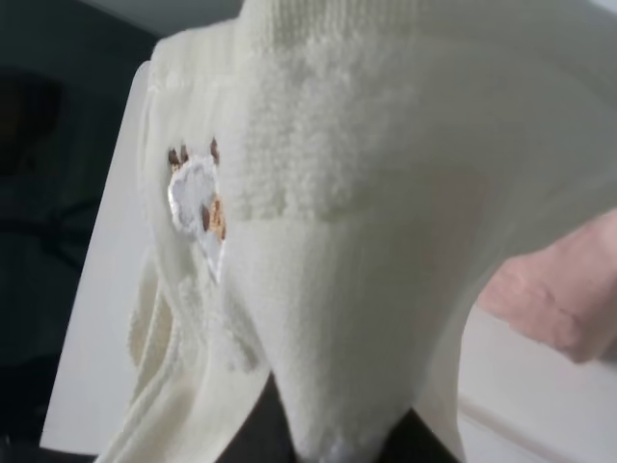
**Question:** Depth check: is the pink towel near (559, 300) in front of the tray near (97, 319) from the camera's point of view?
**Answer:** Yes.

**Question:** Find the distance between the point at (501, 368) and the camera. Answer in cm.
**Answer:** About 30.6 centimetres.

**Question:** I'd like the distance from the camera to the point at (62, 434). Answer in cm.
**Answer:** About 68.7 centimetres.

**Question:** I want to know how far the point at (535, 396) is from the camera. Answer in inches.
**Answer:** About 11.5 inches.

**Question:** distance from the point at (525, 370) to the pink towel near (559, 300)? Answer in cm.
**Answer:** About 4.0 centimetres.

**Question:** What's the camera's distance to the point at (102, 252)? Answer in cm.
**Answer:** About 68.3 centimetres.

